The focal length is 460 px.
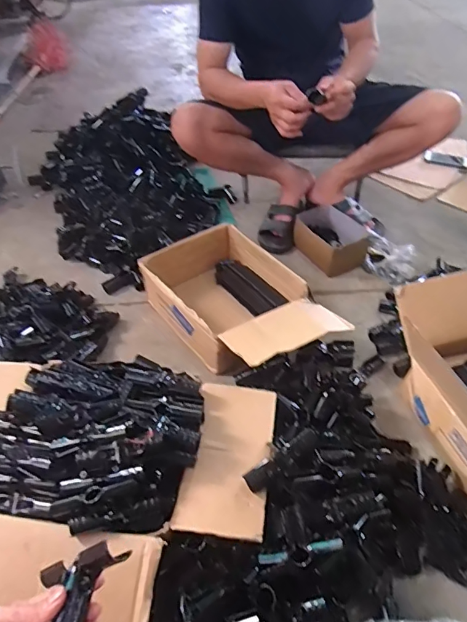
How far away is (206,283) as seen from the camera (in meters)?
1.26

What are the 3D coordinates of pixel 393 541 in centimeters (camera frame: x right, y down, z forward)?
(25.2, 36.2, 73.4)

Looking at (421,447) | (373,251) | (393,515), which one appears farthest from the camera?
(373,251)

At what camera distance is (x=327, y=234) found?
1.40 metres

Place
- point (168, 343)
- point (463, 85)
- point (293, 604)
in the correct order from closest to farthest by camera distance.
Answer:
1. point (293, 604)
2. point (168, 343)
3. point (463, 85)

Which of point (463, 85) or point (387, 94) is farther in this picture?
point (463, 85)

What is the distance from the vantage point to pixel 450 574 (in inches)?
29.09

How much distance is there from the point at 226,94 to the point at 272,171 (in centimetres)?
27.2

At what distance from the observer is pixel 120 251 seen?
1.32 m

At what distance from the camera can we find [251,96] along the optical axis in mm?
1163

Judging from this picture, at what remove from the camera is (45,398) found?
0.78m

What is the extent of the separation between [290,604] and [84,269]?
975mm

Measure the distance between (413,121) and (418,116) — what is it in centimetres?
1.9

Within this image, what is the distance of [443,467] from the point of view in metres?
0.82

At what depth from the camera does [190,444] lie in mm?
714

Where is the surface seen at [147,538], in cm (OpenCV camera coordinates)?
(-12.3, 32.8, 67.9)

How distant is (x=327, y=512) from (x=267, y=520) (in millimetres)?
90

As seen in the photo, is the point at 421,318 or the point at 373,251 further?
the point at 373,251

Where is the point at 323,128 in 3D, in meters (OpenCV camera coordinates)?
(0.271, -0.551, 1.384)

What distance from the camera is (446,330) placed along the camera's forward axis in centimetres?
94.8

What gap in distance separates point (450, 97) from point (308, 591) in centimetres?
119.2

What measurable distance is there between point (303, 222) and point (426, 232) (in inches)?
14.31

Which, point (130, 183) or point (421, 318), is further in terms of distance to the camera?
point (130, 183)
